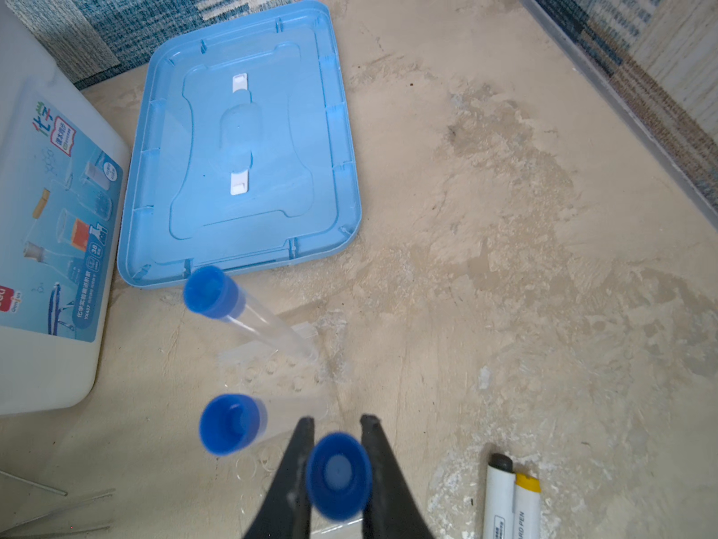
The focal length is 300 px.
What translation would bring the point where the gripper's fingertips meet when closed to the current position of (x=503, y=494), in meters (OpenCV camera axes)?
(0.097, 0.083, 0.104)

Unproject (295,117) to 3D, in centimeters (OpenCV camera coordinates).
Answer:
(-7.1, -15.7, 33.0)

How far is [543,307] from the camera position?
249mm

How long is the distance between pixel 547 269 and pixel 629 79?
0.825ft

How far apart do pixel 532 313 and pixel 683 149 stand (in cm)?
24.2

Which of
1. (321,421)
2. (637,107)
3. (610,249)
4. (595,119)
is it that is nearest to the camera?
(321,421)

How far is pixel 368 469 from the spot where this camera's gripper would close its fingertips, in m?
0.024

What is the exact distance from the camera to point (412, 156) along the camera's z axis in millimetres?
307

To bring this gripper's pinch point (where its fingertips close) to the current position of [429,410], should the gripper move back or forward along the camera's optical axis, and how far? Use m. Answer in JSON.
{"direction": "forward", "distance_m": 0.138}

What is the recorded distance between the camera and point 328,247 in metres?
0.279

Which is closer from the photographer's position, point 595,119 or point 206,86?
point 595,119

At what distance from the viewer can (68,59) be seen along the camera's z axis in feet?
1.322

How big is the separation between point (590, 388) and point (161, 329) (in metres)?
0.353

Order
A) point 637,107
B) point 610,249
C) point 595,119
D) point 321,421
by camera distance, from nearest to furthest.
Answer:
point 321,421, point 610,249, point 595,119, point 637,107

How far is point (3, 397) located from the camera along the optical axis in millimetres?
189

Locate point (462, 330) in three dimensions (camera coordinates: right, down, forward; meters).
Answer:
(0.081, 0.045, 0.249)

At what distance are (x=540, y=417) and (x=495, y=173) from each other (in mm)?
194

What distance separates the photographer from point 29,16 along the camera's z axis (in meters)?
0.357

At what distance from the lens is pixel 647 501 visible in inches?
8.07

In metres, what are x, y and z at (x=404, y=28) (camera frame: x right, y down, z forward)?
(0.054, -0.274, 0.370)

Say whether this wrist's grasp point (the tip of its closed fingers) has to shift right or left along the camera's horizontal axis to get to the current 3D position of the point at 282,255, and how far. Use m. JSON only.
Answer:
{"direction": "left", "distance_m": 0.064}

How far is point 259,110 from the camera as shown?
1.121 feet

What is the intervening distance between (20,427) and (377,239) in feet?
1.189

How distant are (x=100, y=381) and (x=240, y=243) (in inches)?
6.78

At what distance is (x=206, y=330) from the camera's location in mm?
269

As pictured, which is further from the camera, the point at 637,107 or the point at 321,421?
the point at 637,107

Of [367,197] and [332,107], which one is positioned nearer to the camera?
[367,197]
